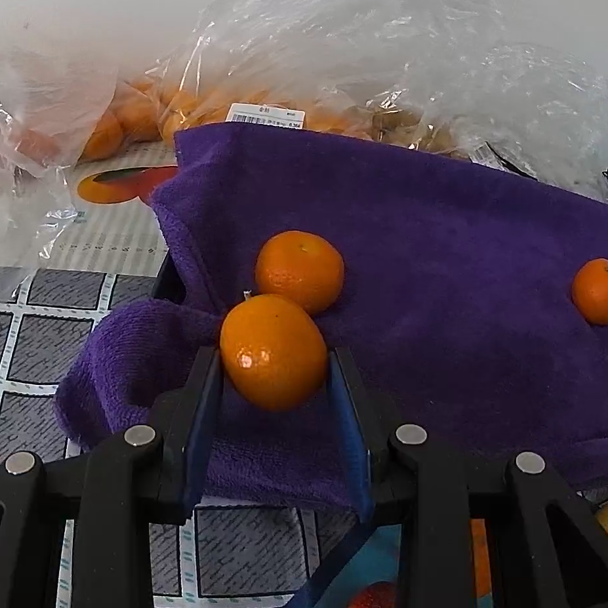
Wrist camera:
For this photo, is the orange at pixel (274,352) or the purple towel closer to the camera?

The orange.

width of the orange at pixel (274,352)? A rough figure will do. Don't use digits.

Three centimetres.

